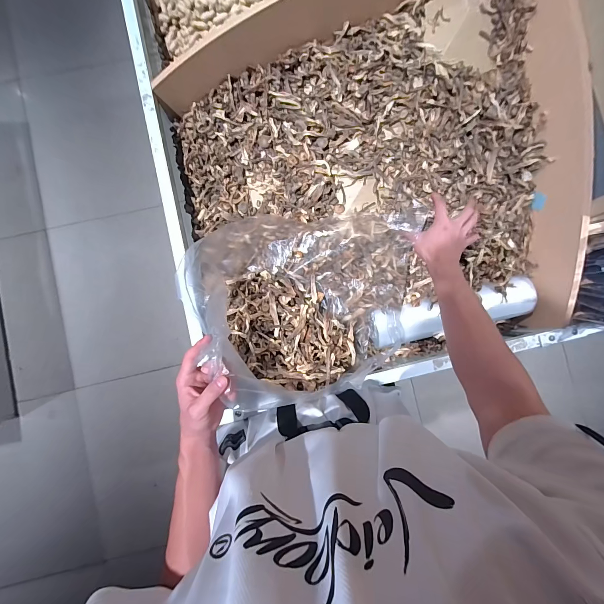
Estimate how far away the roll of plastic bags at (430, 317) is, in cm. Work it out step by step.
Opposite edges: (372, 333), (537, 293)
Actual size ≈ 36.5 cm
Size in the image = √((537 − 372)² + (333 − 293)²) = 170 px
Focal length ≈ 290 px
Depth = focal length × actual size ÷ size in the image = 290 × 36.5 ÷ 170 = 62.3 cm
